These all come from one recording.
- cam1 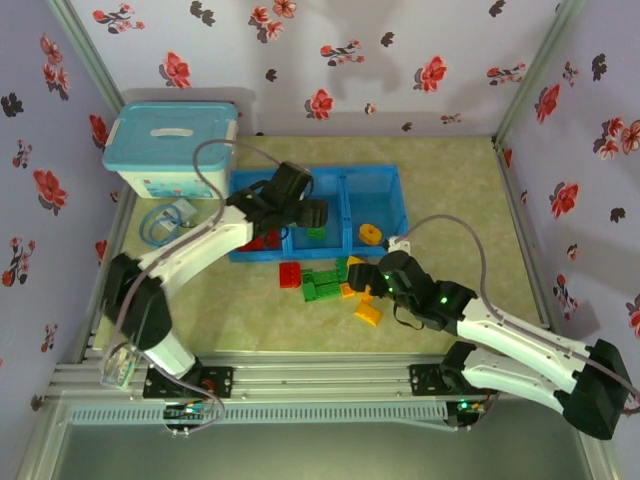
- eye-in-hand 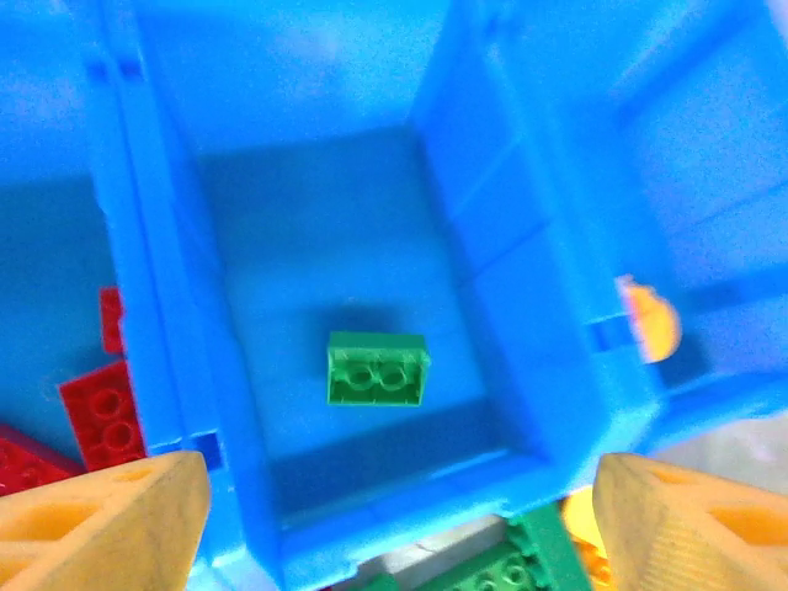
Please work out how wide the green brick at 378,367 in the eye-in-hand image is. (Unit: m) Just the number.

0.048

